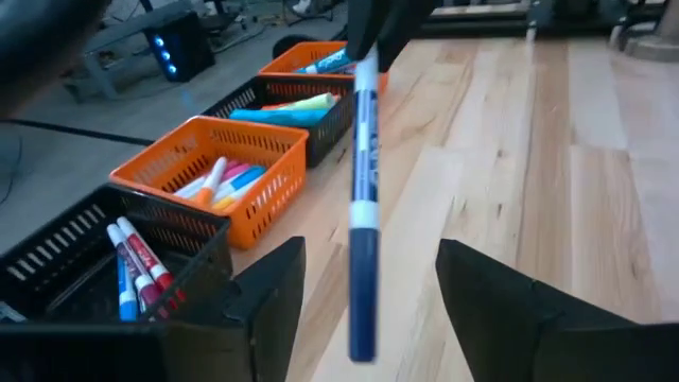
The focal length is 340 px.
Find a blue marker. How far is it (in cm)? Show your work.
Position in the image: (364, 210)
Edges: (364, 58), (364, 361)
Apparent size = 361 - 58 = 303 px
True size ≈ 11.8 cm
Distance = focal length * true size / apparent size = 340 * 11.8 / 303 = 13.2 cm
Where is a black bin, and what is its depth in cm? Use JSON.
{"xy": [265, 90], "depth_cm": 44.3}
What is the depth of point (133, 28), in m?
3.02
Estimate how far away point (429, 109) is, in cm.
41.3
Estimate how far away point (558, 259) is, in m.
0.23
